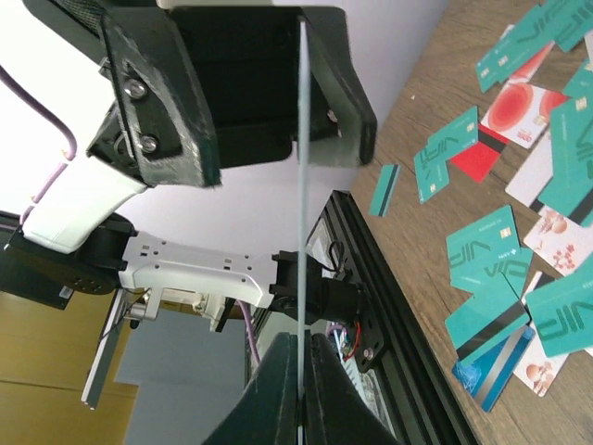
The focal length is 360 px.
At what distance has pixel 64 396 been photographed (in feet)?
9.815

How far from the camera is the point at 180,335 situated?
3.826 meters

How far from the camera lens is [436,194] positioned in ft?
1.511

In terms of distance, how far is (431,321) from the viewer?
0.408 metres

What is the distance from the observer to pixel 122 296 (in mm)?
907

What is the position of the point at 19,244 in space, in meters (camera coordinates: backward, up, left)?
(-0.386, -0.024, 0.296)

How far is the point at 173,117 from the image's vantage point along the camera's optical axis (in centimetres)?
10.2

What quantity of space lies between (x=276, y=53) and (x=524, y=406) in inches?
12.57

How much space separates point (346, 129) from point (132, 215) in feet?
2.494

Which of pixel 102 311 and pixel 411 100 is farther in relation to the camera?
pixel 102 311

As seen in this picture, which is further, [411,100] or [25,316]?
[25,316]

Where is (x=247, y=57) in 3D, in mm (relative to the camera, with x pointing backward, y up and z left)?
(-151, 69, 20)

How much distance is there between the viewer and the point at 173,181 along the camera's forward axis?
0.432ft

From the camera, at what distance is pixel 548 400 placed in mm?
271

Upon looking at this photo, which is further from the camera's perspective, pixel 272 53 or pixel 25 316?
pixel 25 316

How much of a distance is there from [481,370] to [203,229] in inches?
24.72

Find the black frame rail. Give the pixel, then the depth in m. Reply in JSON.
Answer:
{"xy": [398, 306], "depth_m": 0.473}

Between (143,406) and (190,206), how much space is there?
10.377 ft
